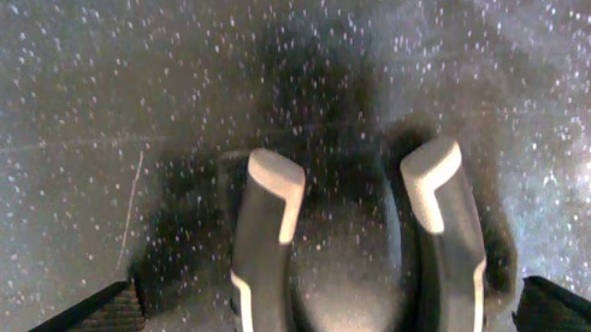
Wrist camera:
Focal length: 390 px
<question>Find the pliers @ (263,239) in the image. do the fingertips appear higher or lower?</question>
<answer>The fingertips are lower in the image.</answer>
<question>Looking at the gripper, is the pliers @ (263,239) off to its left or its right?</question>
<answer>Relative to my fingers, the pliers @ (263,239) is on my left.</answer>
